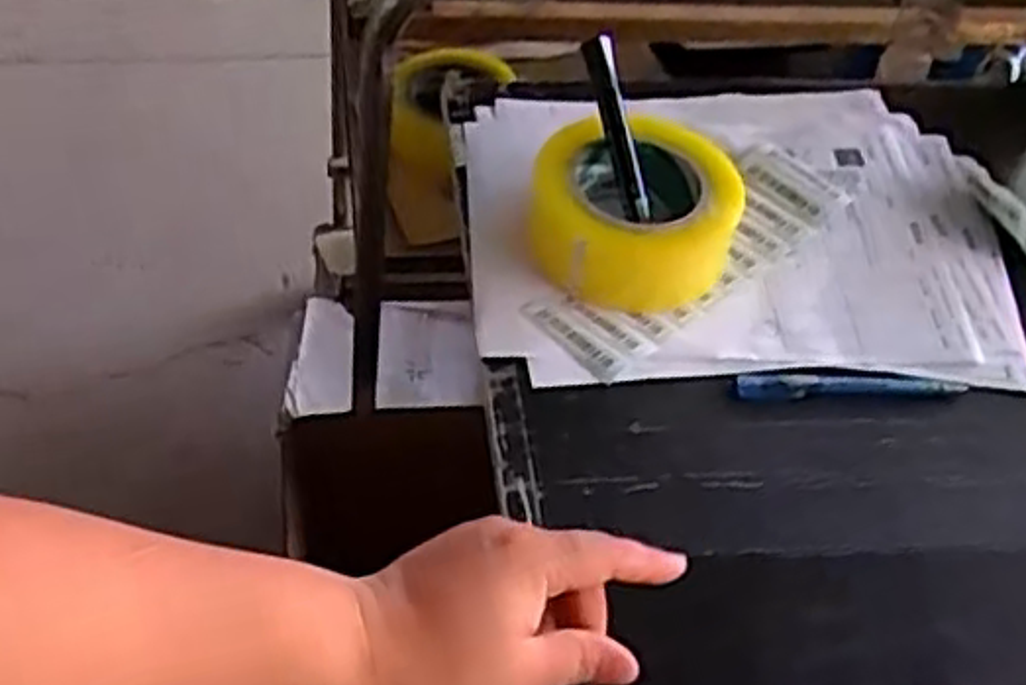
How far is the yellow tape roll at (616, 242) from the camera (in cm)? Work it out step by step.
Endpoints: (526, 215), (743, 213)
Real span ~ 13.1 cm
Span in pixels = sqrt((743 - 526)**2 + (215 - 213)**2) = 217 px
Focal length ~ 1120 px
Depth = focal length * real span / span in pixels = 1120 * 13.1 / 217 = 67.6 cm
